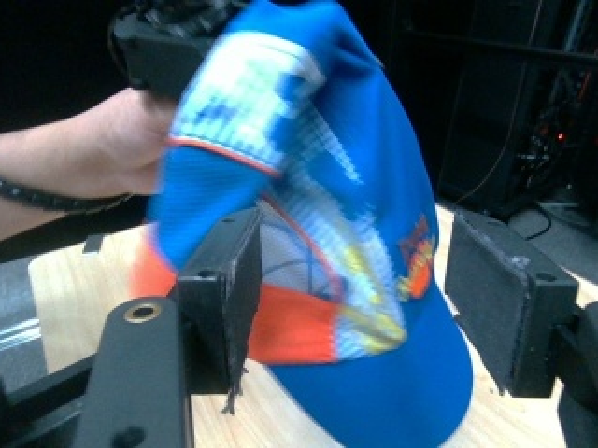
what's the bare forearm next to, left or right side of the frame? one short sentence The forearm is next to the left edge of the frame.
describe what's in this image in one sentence A blue cap with orange and patterned parts is over a light wooden surface between dark gripper jaws, with a person's arm and a black device behind it on the left.
need distance the cap at (331, 168) to the point at (141, 131) Approximately 13.6 cm.
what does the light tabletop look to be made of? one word Wood
camera to the point at (389, 370) distance pls Approximately 15.4 cm.
